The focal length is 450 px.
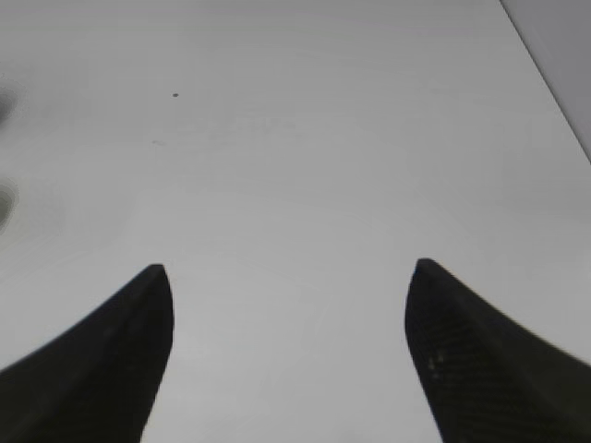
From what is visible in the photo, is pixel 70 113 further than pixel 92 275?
Yes

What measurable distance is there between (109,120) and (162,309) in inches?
15.27

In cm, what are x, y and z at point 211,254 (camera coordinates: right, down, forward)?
(-6.8, 3.9, 36.1)

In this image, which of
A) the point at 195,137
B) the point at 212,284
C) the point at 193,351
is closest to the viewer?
the point at 193,351

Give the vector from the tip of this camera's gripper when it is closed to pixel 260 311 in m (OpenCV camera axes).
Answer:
(-0.026, 0.053, 0.212)

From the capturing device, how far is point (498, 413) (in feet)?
0.251

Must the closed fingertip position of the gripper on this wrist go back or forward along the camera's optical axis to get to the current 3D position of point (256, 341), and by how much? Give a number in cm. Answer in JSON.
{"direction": "forward", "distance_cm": 19.9}

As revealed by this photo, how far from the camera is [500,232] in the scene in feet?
1.222

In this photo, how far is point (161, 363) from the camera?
0.111 meters

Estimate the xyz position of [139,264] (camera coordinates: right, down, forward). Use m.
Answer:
(-0.123, 0.047, 0.356)

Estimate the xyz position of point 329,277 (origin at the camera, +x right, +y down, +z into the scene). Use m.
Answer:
(0.024, 0.056, 0.349)

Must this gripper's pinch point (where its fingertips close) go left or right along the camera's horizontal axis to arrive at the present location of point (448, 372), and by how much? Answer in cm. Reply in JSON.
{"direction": "right", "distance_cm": 3.3}

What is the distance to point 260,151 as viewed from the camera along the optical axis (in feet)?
1.395

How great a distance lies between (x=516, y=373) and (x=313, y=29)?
522 mm

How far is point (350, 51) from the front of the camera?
0.514 meters

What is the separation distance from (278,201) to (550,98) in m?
0.305

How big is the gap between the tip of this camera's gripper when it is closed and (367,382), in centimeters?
21.1

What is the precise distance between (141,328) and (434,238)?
0.308m

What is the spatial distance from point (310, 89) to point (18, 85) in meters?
0.308

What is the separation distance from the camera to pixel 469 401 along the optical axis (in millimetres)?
88

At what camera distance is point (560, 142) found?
0.431 metres

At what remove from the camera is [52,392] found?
66mm

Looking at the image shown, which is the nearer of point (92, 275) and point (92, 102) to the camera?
point (92, 275)

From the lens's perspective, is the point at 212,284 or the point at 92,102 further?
the point at 92,102

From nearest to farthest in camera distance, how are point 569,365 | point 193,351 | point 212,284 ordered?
point 569,365 < point 193,351 < point 212,284

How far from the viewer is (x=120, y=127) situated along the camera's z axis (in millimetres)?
444

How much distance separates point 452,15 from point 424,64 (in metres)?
0.105
